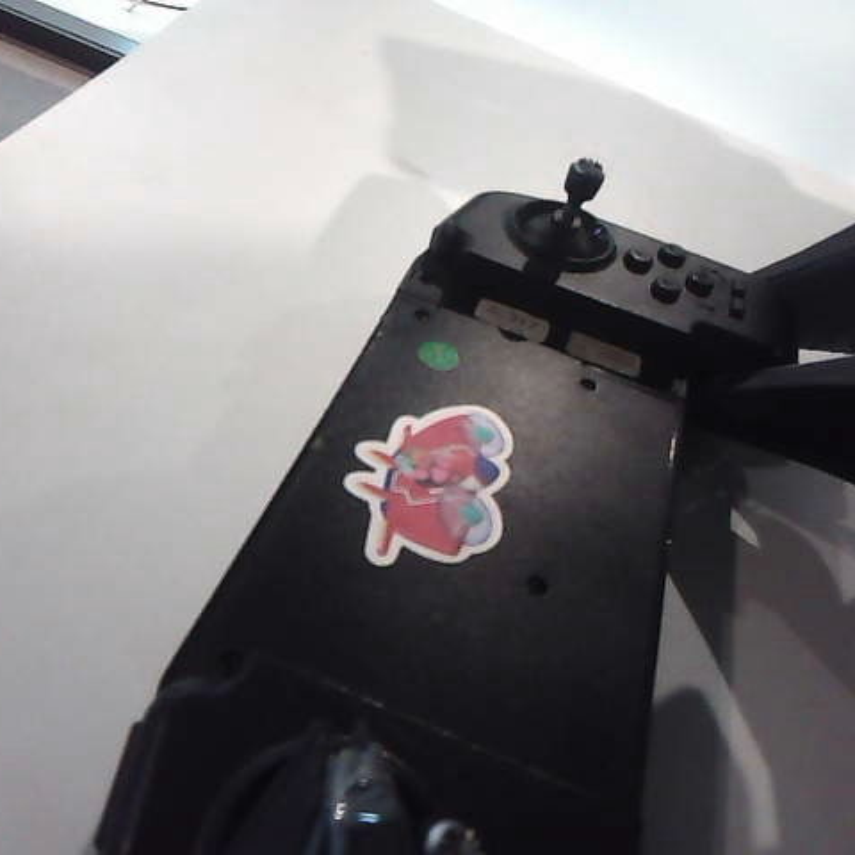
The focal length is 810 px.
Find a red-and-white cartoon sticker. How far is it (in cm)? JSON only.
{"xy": [435, 485], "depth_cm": 16.8}
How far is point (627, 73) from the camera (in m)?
0.445
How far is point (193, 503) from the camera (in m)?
0.183
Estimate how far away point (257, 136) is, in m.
0.289
